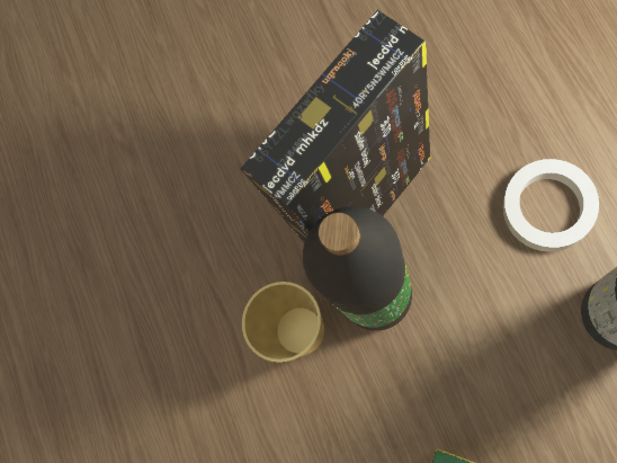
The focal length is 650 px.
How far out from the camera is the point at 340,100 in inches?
21.84

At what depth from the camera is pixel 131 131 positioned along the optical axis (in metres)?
0.916

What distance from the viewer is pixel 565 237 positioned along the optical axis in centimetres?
74.0

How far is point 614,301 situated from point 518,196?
0.204 m

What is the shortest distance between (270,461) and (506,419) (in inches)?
10.99

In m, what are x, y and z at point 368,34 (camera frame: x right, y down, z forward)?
(0.053, -0.173, 0.566)

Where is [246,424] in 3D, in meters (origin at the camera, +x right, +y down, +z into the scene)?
(-0.074, 0.230, 0.784)

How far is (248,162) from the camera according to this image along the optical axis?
0.557m

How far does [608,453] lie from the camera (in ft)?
2.279

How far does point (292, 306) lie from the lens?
0.795m

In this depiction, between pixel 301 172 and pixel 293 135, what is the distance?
3.5 cm

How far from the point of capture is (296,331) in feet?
2.612

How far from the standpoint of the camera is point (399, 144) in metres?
0.680

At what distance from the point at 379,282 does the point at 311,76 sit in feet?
1.396

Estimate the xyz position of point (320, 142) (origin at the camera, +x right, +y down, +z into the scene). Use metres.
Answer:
(0.010, -0.075, 0.549)

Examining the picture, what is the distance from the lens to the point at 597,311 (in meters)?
0.663
